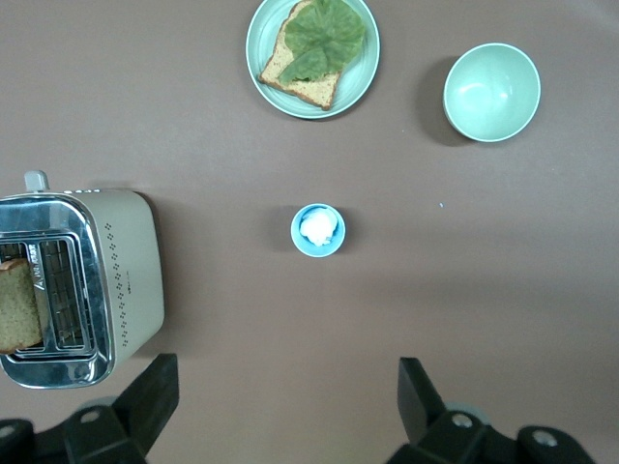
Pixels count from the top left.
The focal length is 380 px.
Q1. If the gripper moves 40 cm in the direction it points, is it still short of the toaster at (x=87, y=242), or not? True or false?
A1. false

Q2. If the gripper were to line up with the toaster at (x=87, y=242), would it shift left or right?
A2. left

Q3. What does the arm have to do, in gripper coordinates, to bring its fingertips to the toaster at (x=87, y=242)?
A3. left by 26.3 cm; up by 3.0 cm; forward by 29.0 cm

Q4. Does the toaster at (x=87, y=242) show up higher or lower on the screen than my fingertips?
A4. higher

